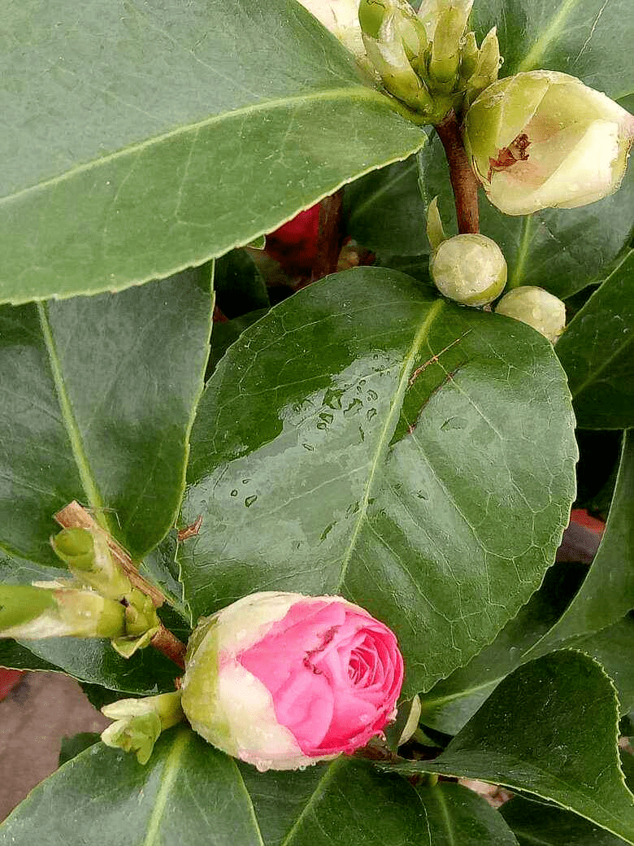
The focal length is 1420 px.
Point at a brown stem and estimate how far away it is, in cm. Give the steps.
Position in the image: (460, 174)
Edge pixels: (447, 115), (472, 231)
Size in pixels = √((472 − 447)² + (231 − 115)²) = 119 px
Physical size ≈ 1.7 cm
Distance = focal length × physical size ÷ size in pixels = 1420 × 1.7 ÷ 119 = 20.3 cm
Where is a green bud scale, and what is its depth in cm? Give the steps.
Position in the image: (469, 269)
Edge pixels: (432, 255), (505, 283)
Size in pixels = √((505 − 432)² + (283 − 255)²) = 78 px
Physical size ≈ 1.2 cm
Distance = focal length × physical size ÷ size in pixels = 1420 × 1.2 ÷ 78 = 21.8 cm
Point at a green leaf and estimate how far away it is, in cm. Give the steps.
Position in the image: (382, 464)
Edge pixels: (193, 437), (571, 490)
Size in pixels = √((571 − 193)² + (490 − 437)²) = 382 px
Physical size ≈ 5.4 cm
Distance = focal length × physical size ÷ size in pixels = 1420 × 5.4 ÷ 382 = 20.1 cm
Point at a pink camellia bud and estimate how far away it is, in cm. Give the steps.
Position in the image: (292, 679)
Edge pixels: (182, 686), (401, 671)
Size in pixels = √((401 − 182)² + (686 − 671)²) = 220 px
Physical size ≈ 2.8 cm
Distance = focal length × physical size ÷ size in pixels = 1420 × 2.8 ÷ 220 = 18.1 cm
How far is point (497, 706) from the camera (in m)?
0.23
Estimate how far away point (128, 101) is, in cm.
17.3
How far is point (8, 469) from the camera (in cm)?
20.5
